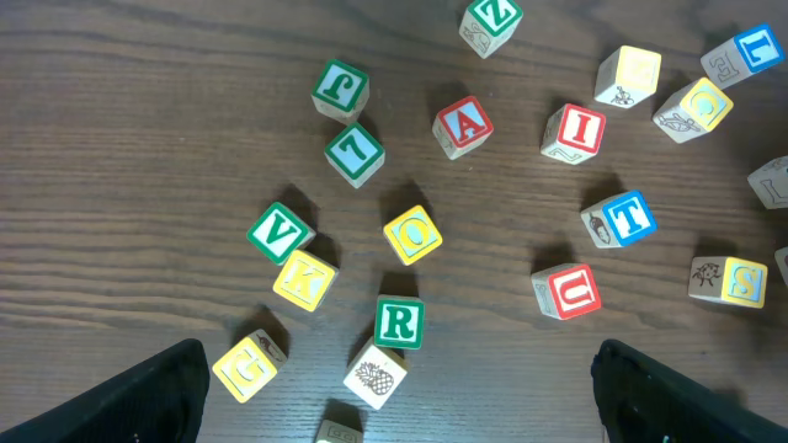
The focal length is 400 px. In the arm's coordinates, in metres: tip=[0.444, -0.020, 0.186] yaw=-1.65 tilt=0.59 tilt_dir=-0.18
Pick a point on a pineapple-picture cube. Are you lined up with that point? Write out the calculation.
Pineapple-picture cube: pixel (376, 374)
Where the gripper would land: (378, 307)
Gap right in the picture: about -0.001 m
Gap up in the picture: about -0.041 m
Picture right, in the arm's axes = (cos(yaw), sin(yaw)) = (cos(-1.65), sin(-1.65)) = (-0.079, -0.997)
Picture up, in the arm's axes = (-sin(yaw), cos(yaw)) = (0.997, -0.079)
Move = gap right * picture right + gap up * picture up = -0.001 * (-0.079, -0.997) + (-0.041) * (0.997, -0.079) = (-0.041, 0.004) m
Goal = tip + move = (0.444, -0.020) + (-0.041, 0.004) = (0.403, -0.016) m
Length of the move = sqrt((-0.041)^2 + 0.004^2) = 0.041 m
Lined up (within 0.02 m)? 0.041 >= 0.02, so no
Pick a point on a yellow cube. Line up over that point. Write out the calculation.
Yellow cube: pixel (411, 233)
Where the gripper would land: (378, 307)
Gap right in the picture: about 0.020 m
Gap up in the picture: about 0.048 m
Picture right, in the arm's axes = (cos(yaw), sin(yaw)) = (cos(-1.65), sin(-1.65)) = (-0.079, -0.997)
Picture up, in the arm's axes = (-sin(yaw), cos(yaw)) = (0.997, -0.079)
Move = gap right * picture right + gap up * picture up = 0.020 * (-0.079, -0.997) + 0.048 * (0.997, -0.079) = (0.046, -0.024) m
Goal = tip + move = (0.444, -0.020) + (0.046, -0.024) = (0.490, -0.044) m
Length of the move = sqrt(0.046^2 + (-0.024)^2) = 0.052 m
Lined up before the move (within 0.02 m)? 0.052 >= 0.02, so no
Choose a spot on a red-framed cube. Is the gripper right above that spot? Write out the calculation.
Red-framed cube: pixel (463, 128)
Where the gripper would land: (378, 307)
Gap right in the picture: about 0.055 m
Gap up in the picture: about 0.118 m
Picture right, in the arm's axes = (cos(yaw), sin(yaw)) = (cos(-1.65), sin(-1.65)) = (-0.079, -0.997)
Picture up, in the arm's axes = (-sin(yaw), cos(yaw)) = (0.997, -0.079)
Move = gap right * picture right + gap up * picture up = 0.055 * (-0.079, -0.997) + 0.118 * (0.997, -0.079) = (0.113, -0.064) m
Goal = tip + move = (0.444, -0.020) + (0.113, -0.064) = (0.557, -0.084) m
Length of the move = sqrt(0.113^2 + (-0.064)^2) = 0.130 m
Lined up (within 0.02 m)? 0.130 >= 0.02, so no
